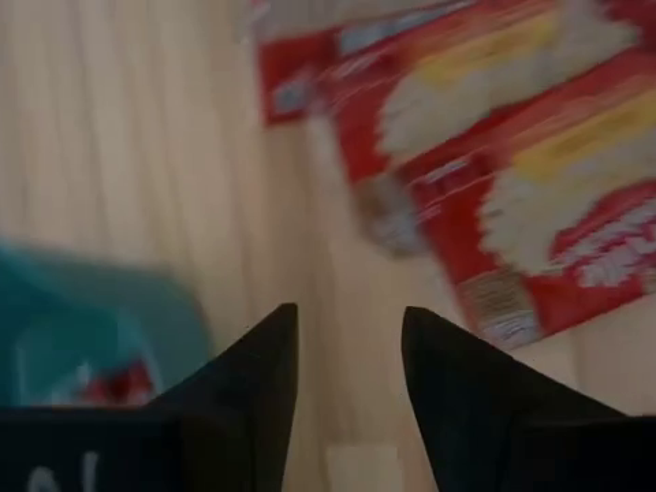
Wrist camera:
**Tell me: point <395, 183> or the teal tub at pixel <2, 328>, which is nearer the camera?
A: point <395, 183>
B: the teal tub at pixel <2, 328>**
A

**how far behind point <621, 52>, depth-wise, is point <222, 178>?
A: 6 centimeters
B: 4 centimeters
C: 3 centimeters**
A

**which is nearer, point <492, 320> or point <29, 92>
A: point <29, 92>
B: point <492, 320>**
B

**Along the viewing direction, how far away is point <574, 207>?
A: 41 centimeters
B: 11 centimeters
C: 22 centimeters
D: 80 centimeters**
C

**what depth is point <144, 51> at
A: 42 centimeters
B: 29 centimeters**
B

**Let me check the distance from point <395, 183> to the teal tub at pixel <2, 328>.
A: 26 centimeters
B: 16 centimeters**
A

